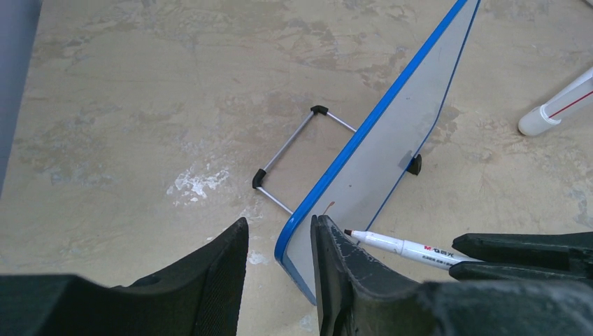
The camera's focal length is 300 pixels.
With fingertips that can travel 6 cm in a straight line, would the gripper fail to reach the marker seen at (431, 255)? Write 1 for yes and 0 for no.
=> 1
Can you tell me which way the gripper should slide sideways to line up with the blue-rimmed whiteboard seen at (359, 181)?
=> right
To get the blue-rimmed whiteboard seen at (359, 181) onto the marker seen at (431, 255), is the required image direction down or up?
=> down
